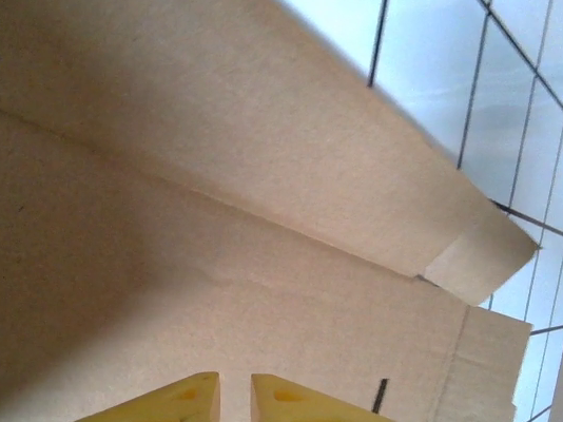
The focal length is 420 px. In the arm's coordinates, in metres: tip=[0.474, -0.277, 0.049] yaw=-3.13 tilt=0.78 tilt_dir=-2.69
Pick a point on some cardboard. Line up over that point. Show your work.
Cardboard: at (196, 82)
Spot straight below the gripper: (151, 345)
Offset right in the image ≈ 0.015 m
Offset up in the image ≈ 0.074 m
Image right, in the arm's axes = (cos(yaw), sin(yaw)) = (cos(-3.13), sin(-3.13)) = (-1.000, -0.012)
Image up, in the arm's axes = (-sin(yaw), cos(yaw)) = (0.012, -1.000)
Move = offset right × image right + offset up × image up = 0.015 × (-1.000, -0.012) + 0.074 × (0.012, -1.000) = (-0.014, -0.074) m
Target = tip + move = (0.474, -0.277) + (-0.014, -0.074) = (0.460, -0.351) m
Length of the move = √((-0.014)² + (-0.074)²) = 0.075 m
Lined up before the move (within 0.02 m)? 0.075 ≥ 0.02, so no
